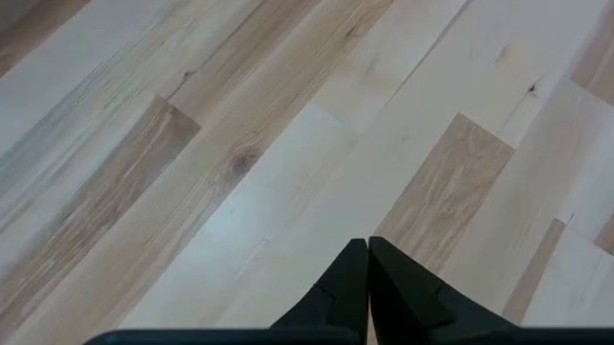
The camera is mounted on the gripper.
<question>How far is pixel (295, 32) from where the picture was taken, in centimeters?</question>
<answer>Depth: 27.7 cm.</answer>
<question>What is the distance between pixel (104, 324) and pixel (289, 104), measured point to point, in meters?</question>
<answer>The distance is about 0.173 m.</answer>
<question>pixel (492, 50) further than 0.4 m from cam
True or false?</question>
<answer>false</answer>
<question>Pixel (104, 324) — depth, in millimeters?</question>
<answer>The camera is 216 mm from pixel (104, 324).</answer>
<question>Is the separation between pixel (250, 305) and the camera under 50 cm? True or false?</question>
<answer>true</answer>
